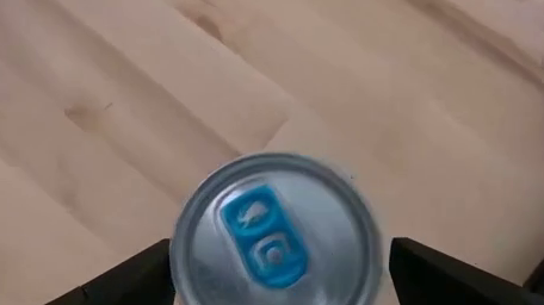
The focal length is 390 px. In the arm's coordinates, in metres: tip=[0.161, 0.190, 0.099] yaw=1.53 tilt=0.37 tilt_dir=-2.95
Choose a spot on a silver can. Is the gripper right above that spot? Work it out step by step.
Silver can: pixel (277, 265)
Going straight down, the gripper lands at: (289, 250)
Gap right in the image ≈ -0.003 m
Gap up in the image ≈ 0.000 m
Image right, in the arm's axes = (cos(yaw), sin(yaw)) = (cos(1.53), sin(1.53)) = (0.041, 0.999)
Image up, in the arm's axes = (-sin(yaw), cos(yaw)) = (-0.999, 0.041)
Move = gap right × image right + gap up × image up = -0.003 × (0.041, 0.999) + 0.000 × (-0.999, 0.041) = (0.000, -0.003) m
Goal = tip + move = (0.161, 0.190) + (0.000, -0.003) = (0.161, 0.187) m
Length of the move = √(0.000² + (-0.003)²) = 0.003 m
Lined up (within 0.02 m)? 0.003 < 0.02, so yes
